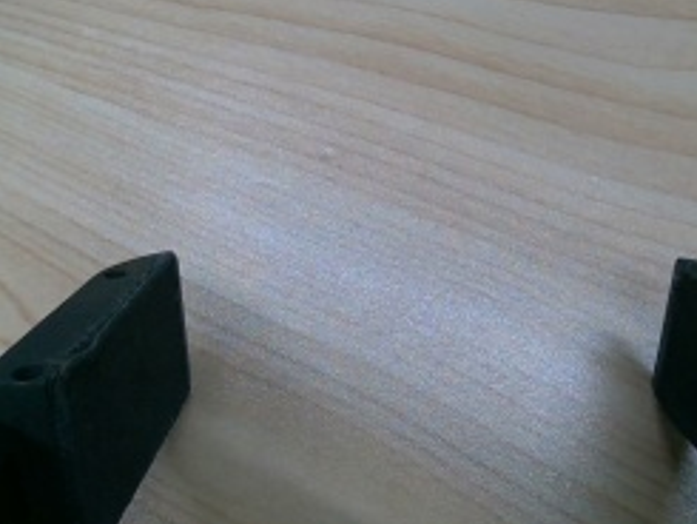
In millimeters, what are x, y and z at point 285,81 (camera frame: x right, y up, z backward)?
(-13, 39, -135)

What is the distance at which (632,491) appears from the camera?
9.4cm

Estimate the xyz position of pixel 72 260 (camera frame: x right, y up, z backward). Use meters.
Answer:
(-0.051, 0.000, -0.117)

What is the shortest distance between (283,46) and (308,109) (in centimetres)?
2.0

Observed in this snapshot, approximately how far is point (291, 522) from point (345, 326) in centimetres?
3.3

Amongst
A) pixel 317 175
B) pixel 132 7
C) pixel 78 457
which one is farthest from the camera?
pixel 132 7

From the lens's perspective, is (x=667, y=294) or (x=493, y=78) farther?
(x=493, y=78)

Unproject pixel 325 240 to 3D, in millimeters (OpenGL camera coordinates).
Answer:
(-4, 4, -117)

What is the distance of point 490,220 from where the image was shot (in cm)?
11.7

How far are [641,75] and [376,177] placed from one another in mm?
64

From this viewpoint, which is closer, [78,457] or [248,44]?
[78,457]

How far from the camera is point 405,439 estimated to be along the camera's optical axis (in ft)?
0.33

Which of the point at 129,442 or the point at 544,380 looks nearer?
the point at 129,442

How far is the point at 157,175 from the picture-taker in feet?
0.41

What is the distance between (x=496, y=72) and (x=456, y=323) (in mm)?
60

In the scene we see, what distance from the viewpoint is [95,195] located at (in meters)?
0.12

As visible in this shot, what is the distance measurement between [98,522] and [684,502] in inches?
3.28

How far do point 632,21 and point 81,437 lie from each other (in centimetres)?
14.1

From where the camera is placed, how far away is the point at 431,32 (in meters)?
0.14

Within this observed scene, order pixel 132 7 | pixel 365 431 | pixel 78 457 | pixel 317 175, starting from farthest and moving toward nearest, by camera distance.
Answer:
1. pixel 132 7
2. pixel 317 175
3. pixel 365 431
4. pixel 78 457

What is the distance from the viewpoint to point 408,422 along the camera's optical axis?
10.0 centimetres

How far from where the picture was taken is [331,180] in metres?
0.12

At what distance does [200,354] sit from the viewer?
10.7cm
